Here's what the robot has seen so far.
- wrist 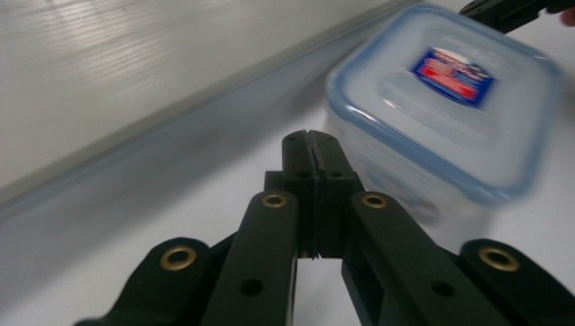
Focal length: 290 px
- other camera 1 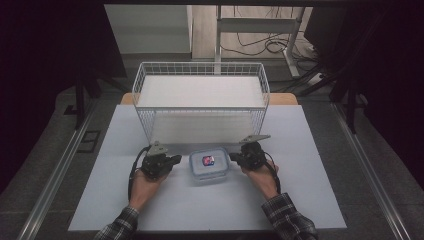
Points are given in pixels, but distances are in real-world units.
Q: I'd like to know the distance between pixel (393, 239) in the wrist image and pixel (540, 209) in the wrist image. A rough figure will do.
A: 155 millimeters
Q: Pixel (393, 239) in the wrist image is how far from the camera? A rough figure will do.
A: 62 millimeters
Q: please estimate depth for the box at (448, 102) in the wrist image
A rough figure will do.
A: 126 millimeters
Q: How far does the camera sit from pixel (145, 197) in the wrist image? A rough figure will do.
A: 137 millimeters
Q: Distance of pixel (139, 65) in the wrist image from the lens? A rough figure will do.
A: 166 millimeters
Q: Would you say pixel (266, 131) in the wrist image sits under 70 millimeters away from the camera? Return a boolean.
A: false
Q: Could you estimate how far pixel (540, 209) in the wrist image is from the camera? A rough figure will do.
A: 162 millimeters
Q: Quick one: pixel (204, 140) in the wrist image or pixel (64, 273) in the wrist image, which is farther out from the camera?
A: pixel (204, 140) in the wrist image
